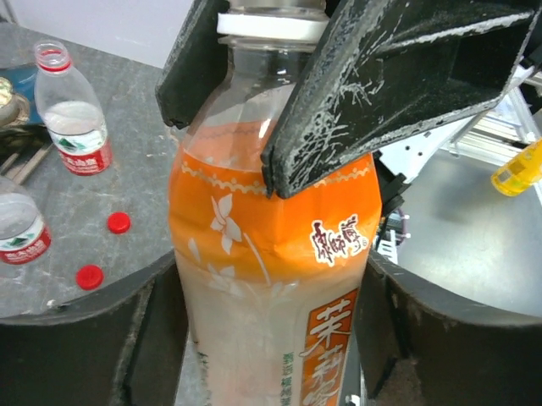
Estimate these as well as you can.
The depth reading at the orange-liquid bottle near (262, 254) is 8.4 centimetres.
